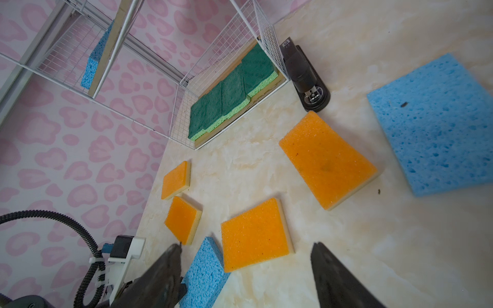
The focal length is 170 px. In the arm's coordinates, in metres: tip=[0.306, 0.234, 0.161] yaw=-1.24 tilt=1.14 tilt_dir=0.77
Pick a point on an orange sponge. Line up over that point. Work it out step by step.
Orange sponge: pixel (334, 170)
Where the gripper would land: (336, 254)
Gap right in the picture ≈ 0.025 m
Gap up in the picture ≈ 0.082 m
Picture right, in the arm's axes = (cos(yaw), sin(yaw)) = (cos(-1.24), sin(-1.24)) = (0.325, -0.946)
Picture up, in the arm's axes = (-sin(yaw), cos(yaw)) = (0.946, 0.325)
Move = gap right × picture right + gap up × picture up = 0.025 × (0.325, -0.946) + 0.082 × (0.946, 0.325) = (0.086, 0.003) m
New position = tip + move = (0.306, 0.234) + (0.086, 0.003) = (0.392, 0.237) m
Distance to move = √(0.086² + 0.003²) = 0.086 m
Already lined up (within 0.02 m)? 0.086 ≥ 0.02, so no
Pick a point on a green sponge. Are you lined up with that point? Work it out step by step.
Green sponge: pixel (261, 74)
Where the gripper would land: (336, 254)
Gap right in the picture ≈ -0.056 m
Gap up in the picture ≈ 0.294 m
Picture right, in the arm's axes = (cos(yaw), sin(yaw)) = (cos(-1.24), sin(-1.24)) = (0.325, -0.946)
Picture up, in the arm's axes = (-sin(yaw), cos(yaw)) = (0.946, 0.325)
Move = gap right × picture right + gap up × picture up = -0.056 × (0.325, -0.946) + 0.294 × (0.946, 0.325) = (0.260, 0.149) m
New position = tip + move = (0.306, 0.234) + (0.260, 0.149) = (0.566, 0.383) m
Distance to move = √(0.260² + 0.149²) = 0.300 m
Lined up (within 0.02 m)? 0.300 ≥ 0.02, so no
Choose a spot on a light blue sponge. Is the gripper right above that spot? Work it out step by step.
Light blue sponge: pixel (93, 60)
Where the gripper would land: (336, 254)
Gap right in the picture ≈ -0.232 m
Gap up in the picture ≈ 0.267 m
Picture right, in the arm's axes = (cos(yaw), sin(yaw)) = (cos(-1.24), sin(-1.24)) = (0.325, -0.946)
Picture up, in the arm's axes = (-sin(yaw), cos(yaw)) = (0.946, 0.325)
Move = gap right × picture right + gap up × picture up = -0.232 × (0.325, -0.946) + 0.267 × (0.946, 0.325) = (0.177, 0.306) m
New position = tip + move = (0.306, 0.234) + (0.177, 0.306) = (0.483, 0.540) m
Distance to move = √(0.177² + 0.306²) = 0.354 m
Lined up (within 0.02 m)? 0.354 ≥ 0.02, so no
